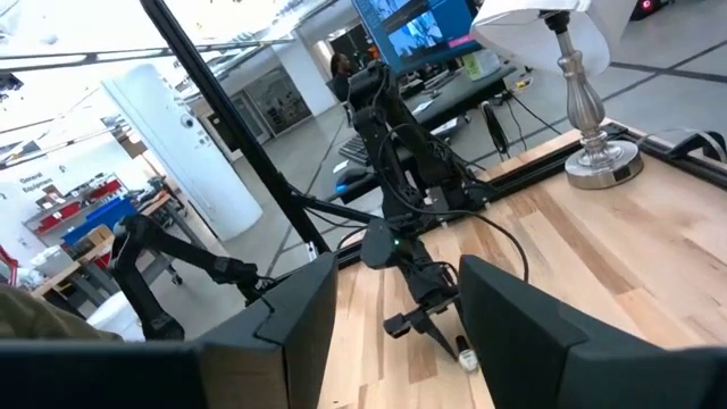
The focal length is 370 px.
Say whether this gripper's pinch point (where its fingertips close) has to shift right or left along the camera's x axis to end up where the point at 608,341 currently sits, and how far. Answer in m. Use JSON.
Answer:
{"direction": "right", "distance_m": 0.029}

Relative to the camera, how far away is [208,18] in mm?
4656

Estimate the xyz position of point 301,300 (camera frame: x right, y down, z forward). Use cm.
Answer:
(-1.2, 1.9, 7.4)

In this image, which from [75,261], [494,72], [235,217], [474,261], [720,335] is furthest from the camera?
[235,217]

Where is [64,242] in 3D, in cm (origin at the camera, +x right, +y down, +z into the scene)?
(-249.6, 30.7, 302.5)

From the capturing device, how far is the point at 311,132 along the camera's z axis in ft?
18.382

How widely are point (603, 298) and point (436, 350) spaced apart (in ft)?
0.820

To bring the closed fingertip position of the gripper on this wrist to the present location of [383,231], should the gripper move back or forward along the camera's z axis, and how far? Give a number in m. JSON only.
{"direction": "forward", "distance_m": 0.478}

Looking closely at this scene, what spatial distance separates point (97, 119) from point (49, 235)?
5.170 feet

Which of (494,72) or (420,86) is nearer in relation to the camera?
(494,72)

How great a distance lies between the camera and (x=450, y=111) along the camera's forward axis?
1.249m

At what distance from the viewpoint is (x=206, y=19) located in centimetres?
463.8

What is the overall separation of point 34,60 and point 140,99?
105.5 centimetres

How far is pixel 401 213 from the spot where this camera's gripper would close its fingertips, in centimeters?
53.9

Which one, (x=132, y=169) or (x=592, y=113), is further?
(x=132, y=169)

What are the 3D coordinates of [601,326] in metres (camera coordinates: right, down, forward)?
(0.042, 0.021, 0.064)

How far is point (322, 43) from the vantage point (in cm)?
535.5

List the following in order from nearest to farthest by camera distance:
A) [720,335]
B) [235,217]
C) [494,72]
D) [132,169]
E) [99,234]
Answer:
[720,335] → [494,72] → [99,234] → [235,217] → [132,169]

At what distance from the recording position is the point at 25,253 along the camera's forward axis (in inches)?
169.58

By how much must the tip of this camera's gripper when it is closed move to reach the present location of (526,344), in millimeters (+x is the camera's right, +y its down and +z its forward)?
(20, 8, -40)

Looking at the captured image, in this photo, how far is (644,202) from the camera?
0.613m

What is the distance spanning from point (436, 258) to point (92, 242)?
3345mm

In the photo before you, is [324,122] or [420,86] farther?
[324,122]

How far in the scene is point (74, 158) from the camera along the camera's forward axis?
4.706m

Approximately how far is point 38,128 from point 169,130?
6.241 feet

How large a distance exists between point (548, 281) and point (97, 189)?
5.714 meters

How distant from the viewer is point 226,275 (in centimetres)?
94.4
